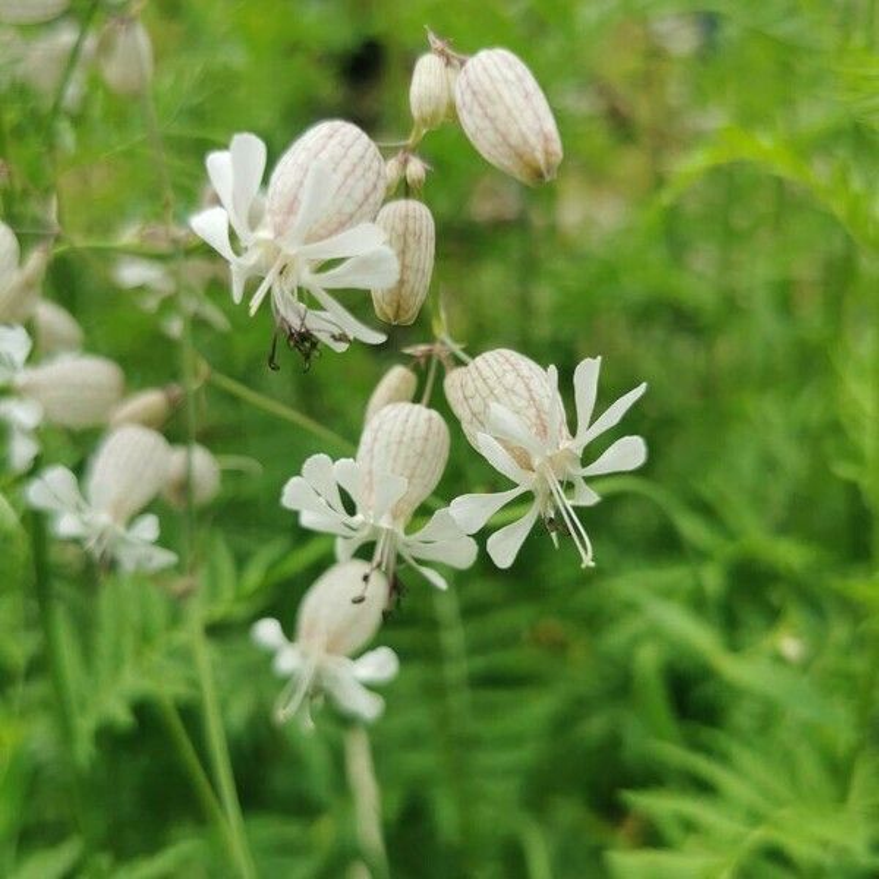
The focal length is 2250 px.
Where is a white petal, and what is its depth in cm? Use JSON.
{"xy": [245, 179], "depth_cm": 22.0}
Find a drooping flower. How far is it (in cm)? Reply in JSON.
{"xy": [302, 229], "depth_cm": 22.3}
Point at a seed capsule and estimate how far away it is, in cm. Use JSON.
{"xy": [507, 116], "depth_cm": 22.5}
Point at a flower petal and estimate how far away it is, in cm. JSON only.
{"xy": [362, 271], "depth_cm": 21.7}
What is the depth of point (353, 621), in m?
0.27
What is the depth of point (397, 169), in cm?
23.0
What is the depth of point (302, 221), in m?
0.22
